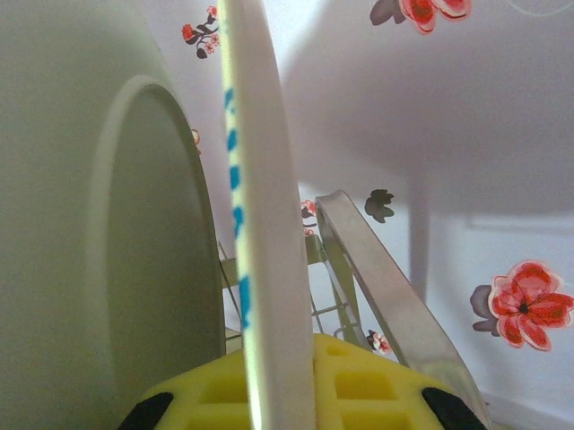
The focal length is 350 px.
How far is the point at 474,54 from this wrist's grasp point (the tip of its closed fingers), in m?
0.26

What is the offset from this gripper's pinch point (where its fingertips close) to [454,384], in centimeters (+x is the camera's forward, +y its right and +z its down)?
(2.5, 5.5, 2.1)

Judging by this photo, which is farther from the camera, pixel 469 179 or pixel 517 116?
pixel 469 179

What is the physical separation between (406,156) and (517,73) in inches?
4.20

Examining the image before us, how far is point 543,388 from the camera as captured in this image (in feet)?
1.29

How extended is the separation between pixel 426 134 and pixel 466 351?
0.28 m

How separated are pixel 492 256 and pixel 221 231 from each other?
371mm

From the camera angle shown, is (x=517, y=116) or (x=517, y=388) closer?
(x=517, y=116)

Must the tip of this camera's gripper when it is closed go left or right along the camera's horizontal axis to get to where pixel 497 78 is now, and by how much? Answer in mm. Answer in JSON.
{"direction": "right", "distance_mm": 153}

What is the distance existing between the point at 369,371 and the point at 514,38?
269 mm

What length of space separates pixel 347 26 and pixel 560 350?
38.2cm

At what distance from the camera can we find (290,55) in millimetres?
332

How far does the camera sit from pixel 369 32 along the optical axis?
286 mm

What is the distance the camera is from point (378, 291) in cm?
15.7

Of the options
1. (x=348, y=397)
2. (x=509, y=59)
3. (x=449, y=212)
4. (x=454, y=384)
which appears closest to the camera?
(x=348, y=397)

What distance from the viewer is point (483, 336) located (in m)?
0.40

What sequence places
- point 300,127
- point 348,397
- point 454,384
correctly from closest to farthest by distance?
point 348,397, point 454,384, point 300,127

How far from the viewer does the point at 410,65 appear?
0.28m

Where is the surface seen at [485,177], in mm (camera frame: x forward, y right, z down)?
(302, 171, -33)

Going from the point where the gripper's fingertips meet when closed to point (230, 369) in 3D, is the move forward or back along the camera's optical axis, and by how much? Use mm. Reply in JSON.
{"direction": "back", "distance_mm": 21}

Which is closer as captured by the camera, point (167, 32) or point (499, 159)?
point (499, 159)

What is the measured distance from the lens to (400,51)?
0.924ft

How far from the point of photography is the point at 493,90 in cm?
26.3

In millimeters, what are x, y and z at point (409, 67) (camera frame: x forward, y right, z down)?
(285, 99, -122)

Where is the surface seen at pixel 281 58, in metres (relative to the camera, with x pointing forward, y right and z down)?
(0.338, -0.008, -0.153)

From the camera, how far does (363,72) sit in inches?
12.04
